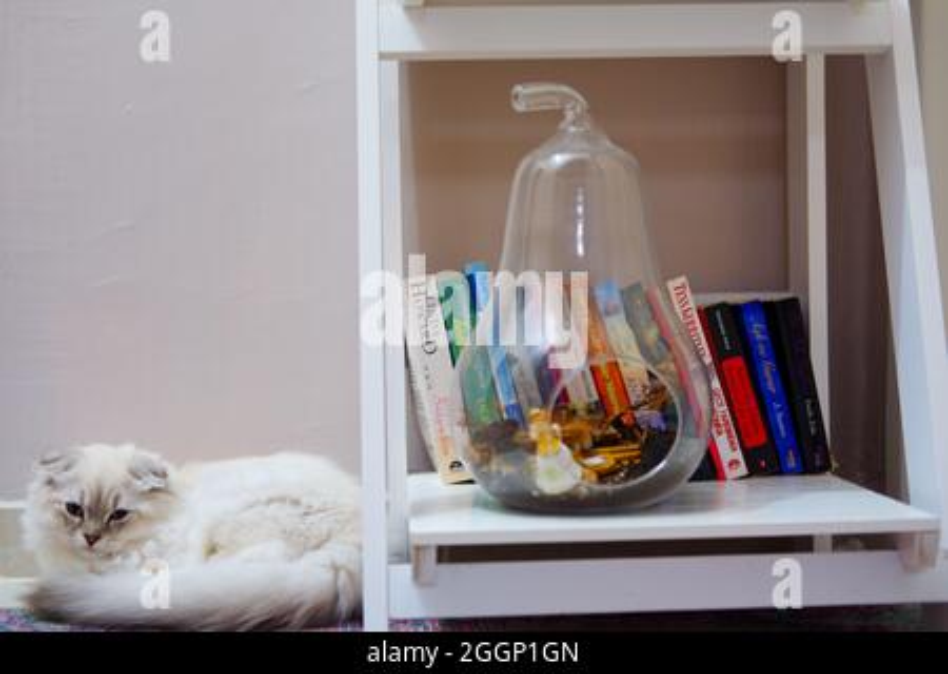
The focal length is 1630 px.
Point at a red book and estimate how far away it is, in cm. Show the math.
Location: (740, 388)
Endpoints: (713, 306), (767, 474)
Size in the image = √((767 − 713)² + (474 − 306)²) = 176 px
Physical size ≈ 19.1 cm
Depth = focal length × physical size ÷ size in the image = 1630 × 19.1 ÷ 176 = 176.9 cm
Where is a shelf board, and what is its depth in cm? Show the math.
Location: (666, 517)
Endpoints: (409, 521), (932, 517)
Size in the image = √((932 − 409)² + (521 − 517)²) = 523 px
Physical size ≈ 49.0 cm
Depth = focal length × physical size ÷ size in the image = 1630 × 49.0 ÷ 523 = 152.7 cm
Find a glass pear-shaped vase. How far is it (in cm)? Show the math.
Location: (580, 338)
Endpoints: (559, 85), (588, 510)
Size in the image = √((588 − 559)² + (510 − 85)²) = 426 px
Physical size ≈ 41.6 cm
Depth = focal length × physical size ÷ size in the image = 1630 × 41.6 ÷ 426 = 159.2 cm
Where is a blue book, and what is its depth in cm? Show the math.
Location: (769, 386)
Endpoints: (748, 302), (795, 472)
Size in the image = √((795 − 748)² + (472 − 302)²) = 176 px
Physical size ≈ 19.1 cm
Depth = focal length × physical size ÷ size in the image = 1630 × 19.1 ÷ 176 = 176.9 cm
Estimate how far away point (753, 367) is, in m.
1.762
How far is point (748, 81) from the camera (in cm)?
189.4
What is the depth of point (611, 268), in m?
1.634
